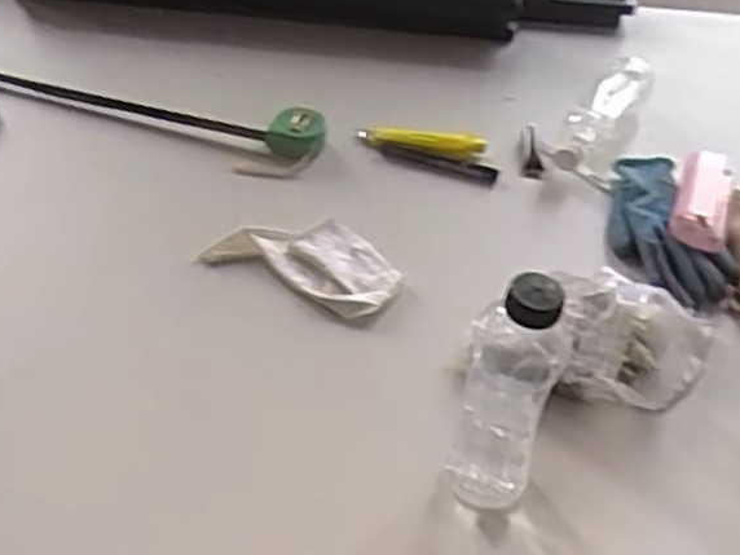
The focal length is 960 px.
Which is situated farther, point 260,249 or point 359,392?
point 260,249

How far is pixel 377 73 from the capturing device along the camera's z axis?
4.329 ft

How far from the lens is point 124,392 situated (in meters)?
0.91

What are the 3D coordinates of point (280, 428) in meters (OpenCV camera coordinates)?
(-0.083, 0.139, 0.876)

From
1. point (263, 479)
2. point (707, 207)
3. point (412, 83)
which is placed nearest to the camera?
point (263, 479)

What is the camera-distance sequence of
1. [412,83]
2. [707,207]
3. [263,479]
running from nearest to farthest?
[263,479] < [707,207] < [412,83]

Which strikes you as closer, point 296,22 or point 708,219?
point 708,219

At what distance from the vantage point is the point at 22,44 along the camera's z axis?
139.4 cm

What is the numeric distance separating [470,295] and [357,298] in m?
0.11

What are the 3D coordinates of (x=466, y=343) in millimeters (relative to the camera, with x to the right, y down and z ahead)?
(91, 62, 917)

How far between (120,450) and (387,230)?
0.38 meters

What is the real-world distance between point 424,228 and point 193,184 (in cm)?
27.6

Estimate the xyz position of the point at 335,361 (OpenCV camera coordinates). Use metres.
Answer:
(-0.034, 0.082, 0.929)

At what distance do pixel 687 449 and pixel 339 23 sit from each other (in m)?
0.82

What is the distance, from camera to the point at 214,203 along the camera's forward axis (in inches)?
43.05

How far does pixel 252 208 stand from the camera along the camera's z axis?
1089 mm

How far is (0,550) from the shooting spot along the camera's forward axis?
758 millimetres

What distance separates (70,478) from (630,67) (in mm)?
841

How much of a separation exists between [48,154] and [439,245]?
49.9cm

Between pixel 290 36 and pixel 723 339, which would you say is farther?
pixel 290 36

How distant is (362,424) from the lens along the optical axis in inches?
34.61

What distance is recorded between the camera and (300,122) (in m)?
1.13

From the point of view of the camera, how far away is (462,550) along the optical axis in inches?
30.48
